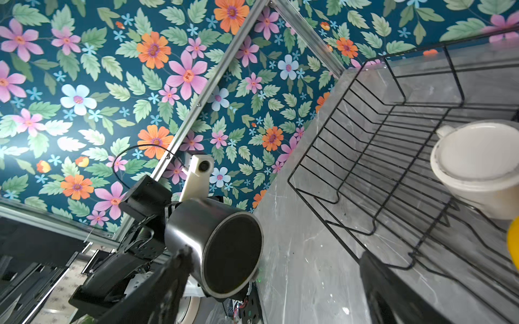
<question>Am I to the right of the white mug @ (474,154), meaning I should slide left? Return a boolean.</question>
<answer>false</answer>
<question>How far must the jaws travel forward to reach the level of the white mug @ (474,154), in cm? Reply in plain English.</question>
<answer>Along the gripper's pointing direction, the white mug @ (474,154) lies ahead of the fingertips by 11.3 cm.</answer>
